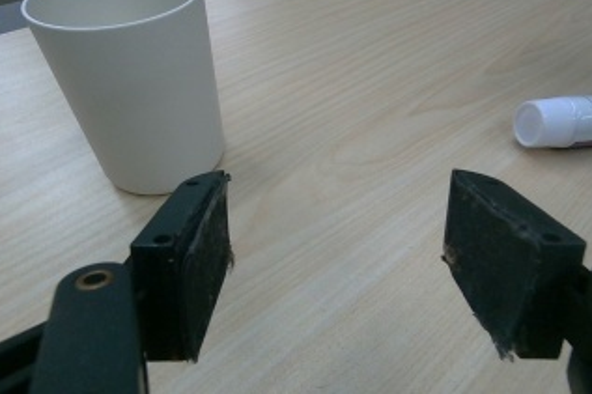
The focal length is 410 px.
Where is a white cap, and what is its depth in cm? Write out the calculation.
Position in the image: (544, 122)
Edge pixels: (545, 99), (545, 146)
Size in pixels = 146 - 99 = 47 px
Actual size: about 2.6 cm
Depth = focal length * actual size / size in pixels = 410 * 2.6 / 47 = 22.7 cm
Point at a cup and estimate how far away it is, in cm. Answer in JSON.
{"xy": [114, 15], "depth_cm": 21.1}
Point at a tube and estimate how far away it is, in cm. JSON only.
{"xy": [579, 120], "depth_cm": 22.1}
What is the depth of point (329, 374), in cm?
15.2
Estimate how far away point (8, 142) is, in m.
0.258
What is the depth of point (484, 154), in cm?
24.3
